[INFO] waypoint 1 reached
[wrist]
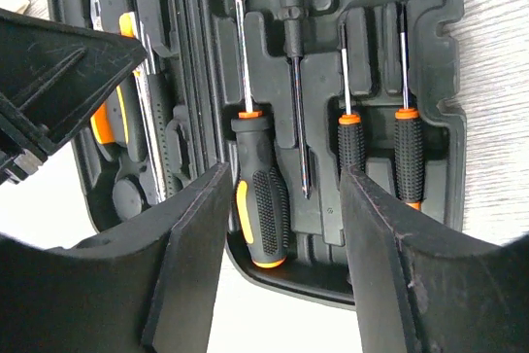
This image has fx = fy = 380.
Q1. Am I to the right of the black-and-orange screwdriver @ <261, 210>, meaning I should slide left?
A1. Yes

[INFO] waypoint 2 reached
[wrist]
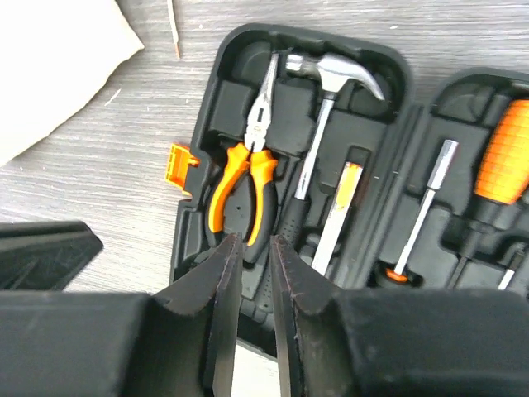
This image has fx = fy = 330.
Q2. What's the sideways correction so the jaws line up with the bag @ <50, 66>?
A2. Left by 20.3 cm

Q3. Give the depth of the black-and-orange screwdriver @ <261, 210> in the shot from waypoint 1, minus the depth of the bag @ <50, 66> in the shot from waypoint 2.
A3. -8.4 cm

